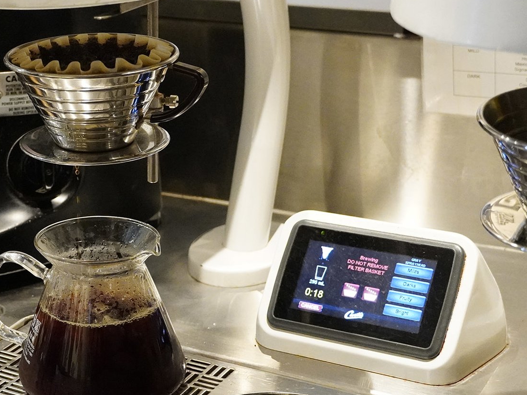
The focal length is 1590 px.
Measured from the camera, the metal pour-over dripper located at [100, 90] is 101.1 cm away.
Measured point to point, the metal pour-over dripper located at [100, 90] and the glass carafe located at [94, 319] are 16.5 cm apart.
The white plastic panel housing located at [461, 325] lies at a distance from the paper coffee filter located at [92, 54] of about 33.4 cm.
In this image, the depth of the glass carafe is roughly 107.7 cm.
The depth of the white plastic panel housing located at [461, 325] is 114.0 cm.
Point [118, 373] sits 107.9 cm from the camera.
